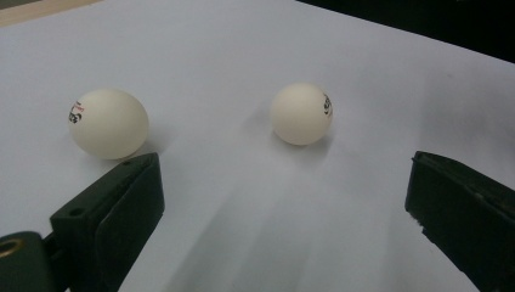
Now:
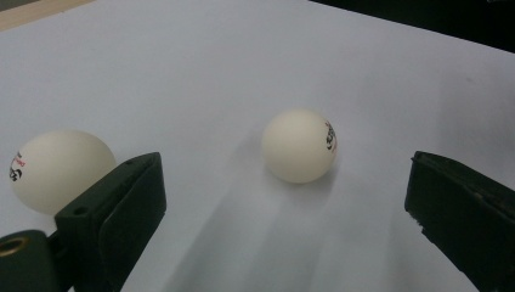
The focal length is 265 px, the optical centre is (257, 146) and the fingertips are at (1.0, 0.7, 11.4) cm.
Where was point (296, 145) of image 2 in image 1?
[299, 109]
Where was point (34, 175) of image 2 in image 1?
[90, 120]
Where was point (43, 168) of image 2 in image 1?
[97, 115]
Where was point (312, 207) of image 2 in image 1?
[311, 165]
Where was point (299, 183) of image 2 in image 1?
[300, 145]
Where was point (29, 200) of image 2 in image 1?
[83, 143]
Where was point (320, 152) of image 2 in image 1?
[318, 117]
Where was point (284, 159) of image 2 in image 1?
[289, 122]
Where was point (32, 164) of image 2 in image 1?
[89, 111]
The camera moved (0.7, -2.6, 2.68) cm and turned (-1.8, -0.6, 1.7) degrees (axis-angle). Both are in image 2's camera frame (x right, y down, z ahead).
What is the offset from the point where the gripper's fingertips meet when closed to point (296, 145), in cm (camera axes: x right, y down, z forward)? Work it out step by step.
Same point in image 1: (299, 109)
Lens distortion: small
Corrected for the turn = (299, 109) rotated by (1.8, 0.6, -1.7) degrees = (301, 99)
Shift in y = 99 − 145 = -46 px
Pixels from centre = 99 − 146 = -47 px
Depth = (focal length × move down − pixels from centre × move ahead) / shift = (265 × (-2.6) − (-47) × 2.68) / (-46) = (-689 − (-125.96)) / (-46) = -563.04 / (-46) = 12.2 cm
Right of the camera = (x − centre x) × depth / focal length = (296 − 257) × 12.2 / 265 = 1.8 cm
Down from the camera = (y − centre y) × depth / focal length = (145 − 146) × 12.2 / 265 = 0.0 cm
Offset = (right, down, depth) − fingertips = (1.8, 0.0, 12.2) − (1.0, 0.7, 11.4) = (0.8, -0.7, 0.8) cm
Between the fingers? maybe
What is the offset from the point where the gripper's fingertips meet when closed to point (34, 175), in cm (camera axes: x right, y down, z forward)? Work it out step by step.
Same point in image 1: (90, 120)
Lens distortion: small
Corrected for the turn = (90, 120) rotated by (1.8, 0.6, -1.7) degrees = (92, 117)
Shift in x = 92 − 34 = 58 px
Pixels from centre = 92 − 257 = -165 px
Depth = (focal length × move right − pixels from centre × move ahead) / shift = (265 × 0.7 − (-165) × 2.68) / 58 = (185.5 − (-442.2)) / 58 = 627.7 / 58 = 10.8 cm
Right of the camera = (x − centre x) × depth / focal length = (34 − 257) × 10.8 / 265 = -9.1 cm
Down from the camera = (y − centre y) × depth / focal length = (175 − 146) × 10.8 / 265 = 1.2 cm
Offset = (right, down, depth) − fingertips = (-9.1, 1.2, 10.8) − (1.0, 0.7, 11.4) = (-10.1, 0.5, -0.6) cm
Between the fingers? no
